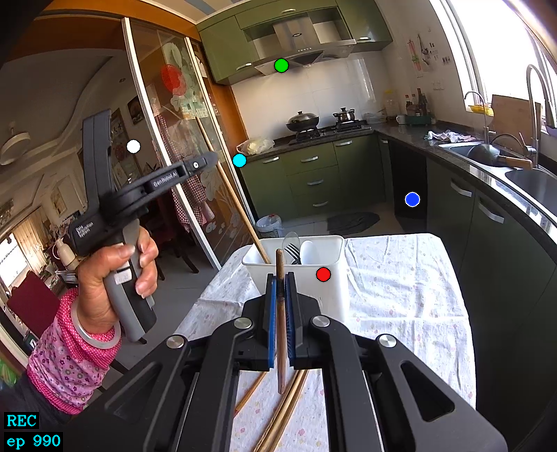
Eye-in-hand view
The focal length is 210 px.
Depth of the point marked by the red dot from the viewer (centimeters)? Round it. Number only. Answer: 26
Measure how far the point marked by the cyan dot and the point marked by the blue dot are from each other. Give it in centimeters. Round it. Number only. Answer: 146
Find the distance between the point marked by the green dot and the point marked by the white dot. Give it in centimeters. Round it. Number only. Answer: 241
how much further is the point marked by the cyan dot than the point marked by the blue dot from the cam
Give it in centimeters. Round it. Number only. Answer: 74
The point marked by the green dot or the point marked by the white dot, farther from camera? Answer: point marked by the white dot
